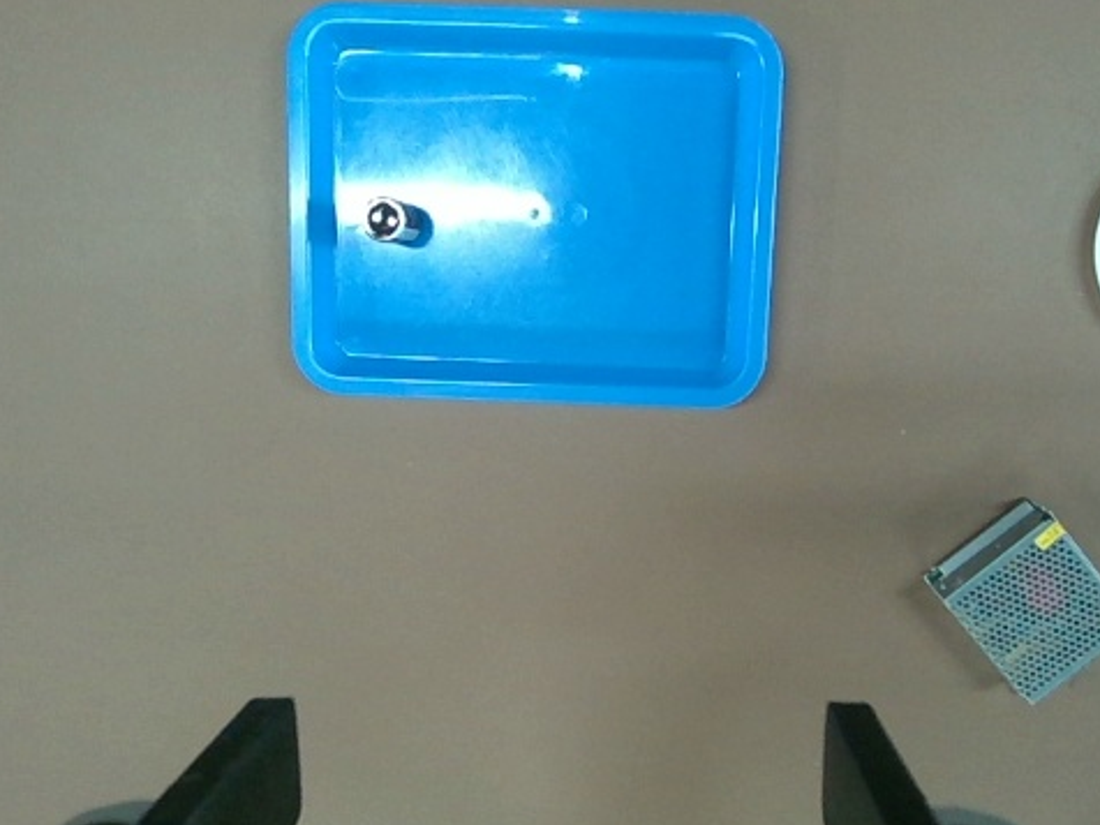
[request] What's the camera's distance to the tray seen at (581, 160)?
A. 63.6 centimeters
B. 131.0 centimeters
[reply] A. 63.6 centimeters
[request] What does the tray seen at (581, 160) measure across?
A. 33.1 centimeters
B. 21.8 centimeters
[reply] A. 33.1 centimeters
